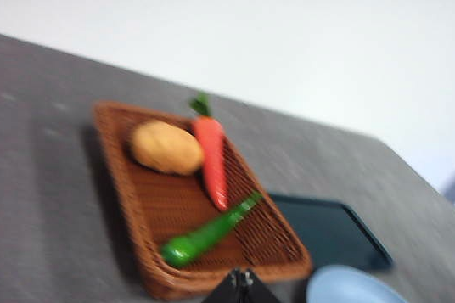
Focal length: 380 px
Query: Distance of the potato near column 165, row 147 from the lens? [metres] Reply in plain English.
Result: Measured from the camera, the potato near column 165, row 147 is 0.473 m away.
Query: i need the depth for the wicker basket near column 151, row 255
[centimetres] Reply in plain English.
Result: The wicker basket near column 151, row 255 appears at a camera distance of 32.1 cm.
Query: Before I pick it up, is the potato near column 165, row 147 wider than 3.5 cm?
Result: Yep
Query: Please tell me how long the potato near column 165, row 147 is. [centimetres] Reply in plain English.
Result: The physical length of the potato near column 165, row 147 comes to roughly 9.6 cm.
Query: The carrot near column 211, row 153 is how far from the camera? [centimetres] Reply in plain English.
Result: The camera sees the carrot near column 211, row 153 at a depth of 51.4 cm.
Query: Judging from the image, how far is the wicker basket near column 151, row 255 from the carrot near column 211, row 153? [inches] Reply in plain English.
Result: Straight-line distance, the wicker basket near column 151, row 255 to the carrot near column 211, row 153: 8.9 in.
